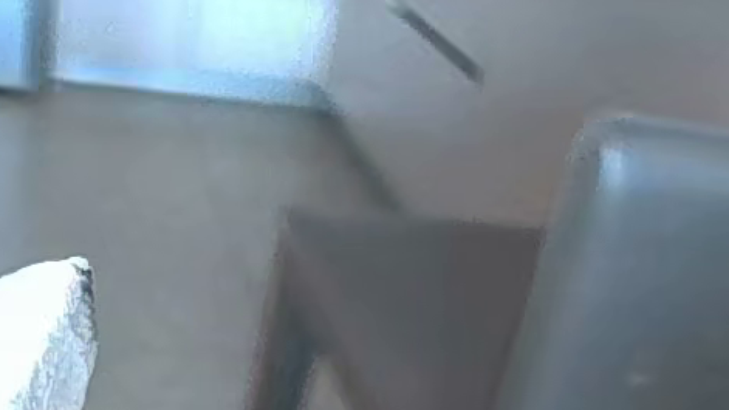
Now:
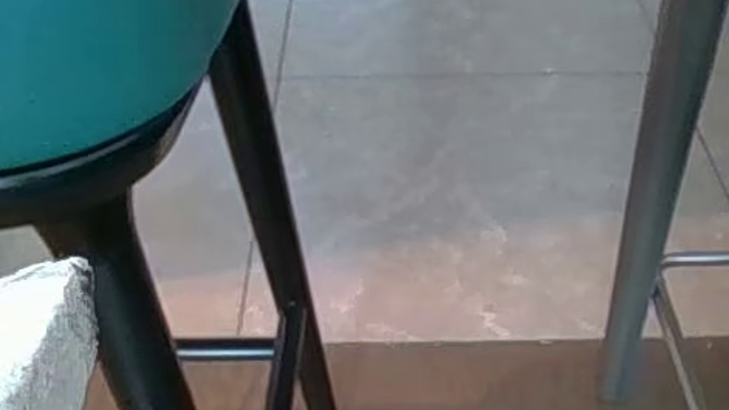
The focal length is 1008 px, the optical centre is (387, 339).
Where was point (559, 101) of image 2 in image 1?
[169, 379]
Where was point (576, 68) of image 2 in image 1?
[187, 346]
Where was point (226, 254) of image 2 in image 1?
out of view
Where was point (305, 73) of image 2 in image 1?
out of view
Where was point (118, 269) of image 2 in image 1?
out of view
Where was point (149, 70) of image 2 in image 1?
out of view
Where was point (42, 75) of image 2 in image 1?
out of view
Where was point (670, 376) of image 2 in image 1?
out of view
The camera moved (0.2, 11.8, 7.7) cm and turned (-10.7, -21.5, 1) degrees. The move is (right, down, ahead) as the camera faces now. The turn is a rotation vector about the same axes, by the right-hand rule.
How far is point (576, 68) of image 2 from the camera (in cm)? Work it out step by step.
In image 1: (187, 346)
Lens distortion: small
With the camera's turn undone = (187, 346) rotated by (10.7, 21.5, -1) degrees = (569, 154)
Disparity in y = 154 − 68 = 86 px
Pixels from centre = 154 − 339 = -185 px
Depth = (focal length × move down − pixels from centre × move ahead) / disparity = (1008 × 11.8 − (-185) × 7.7) / 86 = (11894.4 − (-1424.5)) / 86 = 13318.9 / 86 = 154.9 cm
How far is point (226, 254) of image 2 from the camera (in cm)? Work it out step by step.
In image 1: out of view, so can't triangulate
Depth by eye ≈ 122.6 cm
